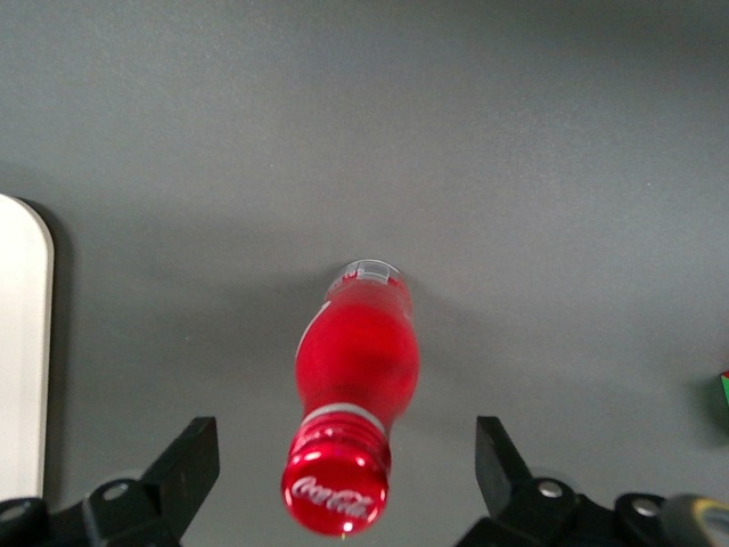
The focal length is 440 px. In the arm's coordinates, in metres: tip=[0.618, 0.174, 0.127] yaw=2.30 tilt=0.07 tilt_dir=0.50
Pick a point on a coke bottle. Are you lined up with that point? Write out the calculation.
Coke bottle: at (354, 398)
Going straight down, the gripper lands at: (342, 424)
Gap right in the image: about 0.006 m
Gap up in the image: about 0.020 m
Image right, in the arm's axes = (cos(yaw), sin(yaw)) = (cos(2.30), sin(2.30)) = (-0.666, 0.746)
Image up, in the arm's axes = (-sin(yaw), cos(yaw)) = (-0.746, -0.666)
Move = gap right * image right + gap up * image up = 0.006 * (-0.666, 0.746) + 0.020 * (-0.746, -0.666) = (-0.019, -0.009) m
Goal = tip + move = (0.618, 0.174) + (-0.019, -0.009) = (0.599, 0.165) m
Distance to move = sqrt((-0.019)^2 + (-0.009)^2) = 0.021 m
Lined up (within 0.02 m)? 0.021 >= 0.02, so no
